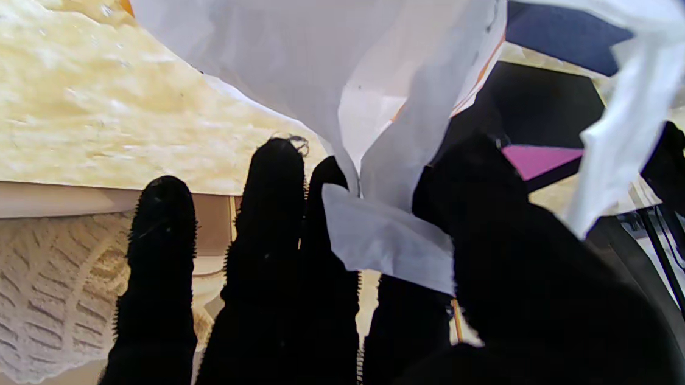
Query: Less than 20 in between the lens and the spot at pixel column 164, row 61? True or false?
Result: true
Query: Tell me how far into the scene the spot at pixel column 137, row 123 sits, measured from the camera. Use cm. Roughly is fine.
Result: 29 cm
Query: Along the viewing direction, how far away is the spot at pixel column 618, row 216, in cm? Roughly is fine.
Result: 97 cm
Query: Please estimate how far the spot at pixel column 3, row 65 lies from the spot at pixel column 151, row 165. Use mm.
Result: 173 mm
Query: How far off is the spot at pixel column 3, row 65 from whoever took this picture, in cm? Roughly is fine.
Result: 20 cm
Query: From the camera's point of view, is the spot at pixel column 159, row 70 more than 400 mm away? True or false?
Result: false
